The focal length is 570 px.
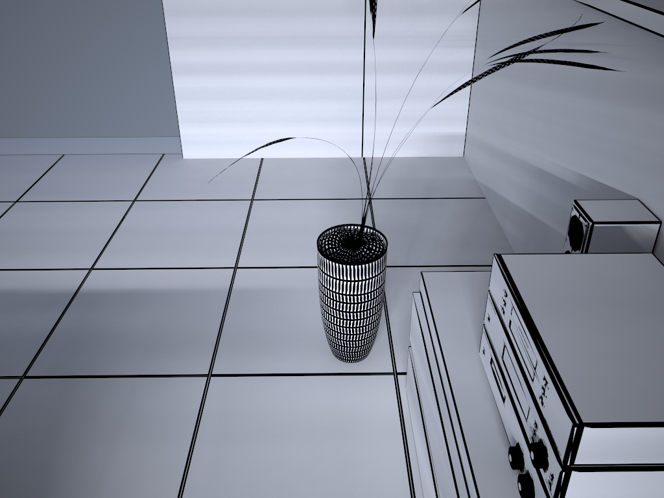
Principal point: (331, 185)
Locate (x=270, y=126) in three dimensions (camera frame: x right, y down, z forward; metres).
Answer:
(-0.36, -0.34, 3.31)

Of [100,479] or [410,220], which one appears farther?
[410,220]

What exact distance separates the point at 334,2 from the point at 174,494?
2363mm

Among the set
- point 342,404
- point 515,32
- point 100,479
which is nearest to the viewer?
point 100,479

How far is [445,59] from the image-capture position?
3.14 m

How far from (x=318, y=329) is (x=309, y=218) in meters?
0.79

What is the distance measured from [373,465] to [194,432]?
1.71ft

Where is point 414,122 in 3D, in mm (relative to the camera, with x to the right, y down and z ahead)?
(478, -366, 3305)

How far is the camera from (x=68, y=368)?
74.1 inches

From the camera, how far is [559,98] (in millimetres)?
1990

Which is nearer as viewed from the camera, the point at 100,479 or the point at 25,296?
the point at 100,479

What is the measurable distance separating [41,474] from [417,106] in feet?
8.10

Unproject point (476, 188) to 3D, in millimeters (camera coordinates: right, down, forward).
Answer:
(766, 16, 3036)

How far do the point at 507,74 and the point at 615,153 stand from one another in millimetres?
1041

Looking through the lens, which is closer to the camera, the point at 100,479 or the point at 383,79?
the point at 100,479

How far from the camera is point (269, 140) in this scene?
132 inches

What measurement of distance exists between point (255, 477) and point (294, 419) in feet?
0.70

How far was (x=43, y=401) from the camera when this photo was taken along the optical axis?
176cm

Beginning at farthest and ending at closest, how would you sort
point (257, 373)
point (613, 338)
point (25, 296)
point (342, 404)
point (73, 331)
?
point (25, 296) > point (73, 331) > point (257, 373) > point (342, 404) > point (613, 338)

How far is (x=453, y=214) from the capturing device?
2.78 meters

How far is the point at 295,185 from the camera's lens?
3072 mm

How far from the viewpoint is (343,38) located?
3.09 metres

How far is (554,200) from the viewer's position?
2.04 metres
